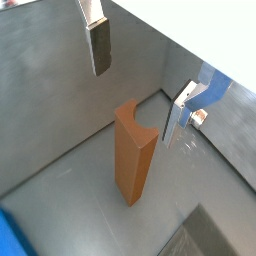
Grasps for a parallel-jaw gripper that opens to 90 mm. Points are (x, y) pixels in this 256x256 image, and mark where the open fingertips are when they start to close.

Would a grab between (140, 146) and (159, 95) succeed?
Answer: No

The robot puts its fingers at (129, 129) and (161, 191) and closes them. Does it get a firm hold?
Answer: No

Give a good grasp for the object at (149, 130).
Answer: [[110, 115], [163, 168]]

